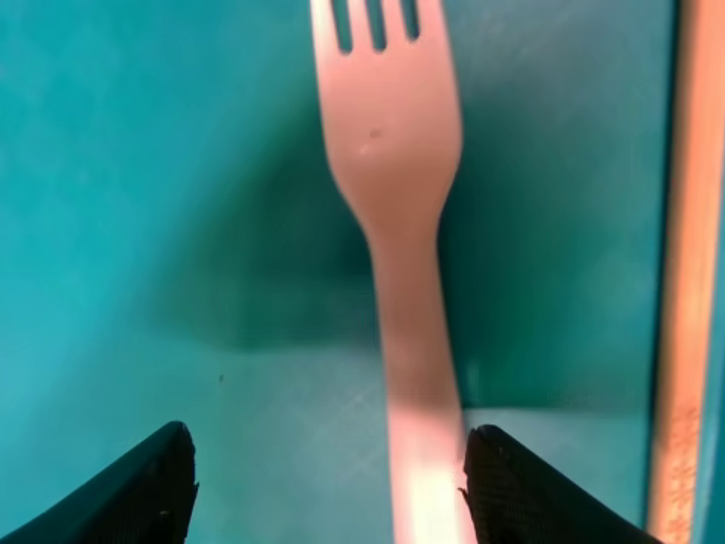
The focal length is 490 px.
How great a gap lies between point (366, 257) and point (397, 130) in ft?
0.09

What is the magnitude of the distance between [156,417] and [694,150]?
133 mm

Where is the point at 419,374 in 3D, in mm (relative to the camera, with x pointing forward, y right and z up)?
(110, 12, -23)

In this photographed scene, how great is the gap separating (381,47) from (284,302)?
5.7 centimetres

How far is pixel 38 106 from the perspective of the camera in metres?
0.11

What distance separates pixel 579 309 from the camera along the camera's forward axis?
10.2 centimetres

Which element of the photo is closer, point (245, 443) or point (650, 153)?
point (650, 153)

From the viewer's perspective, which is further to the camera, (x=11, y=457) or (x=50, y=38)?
(x=11, y=457)

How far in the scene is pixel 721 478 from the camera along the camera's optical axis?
0.11 m

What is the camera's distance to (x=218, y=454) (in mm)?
125

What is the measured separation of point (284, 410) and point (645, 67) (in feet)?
0.34

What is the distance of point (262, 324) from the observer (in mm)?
114

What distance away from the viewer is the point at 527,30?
91 mm

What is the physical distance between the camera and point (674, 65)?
0.09 meters

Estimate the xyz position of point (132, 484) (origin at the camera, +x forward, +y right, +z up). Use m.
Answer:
(0.066, -0.032, -0.030)

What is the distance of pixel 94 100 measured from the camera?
107 mm

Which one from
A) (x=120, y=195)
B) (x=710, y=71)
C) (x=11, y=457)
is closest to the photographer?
(x=710, y=71)

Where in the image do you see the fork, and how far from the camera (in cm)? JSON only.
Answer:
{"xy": [402, 227], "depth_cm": 10.1}
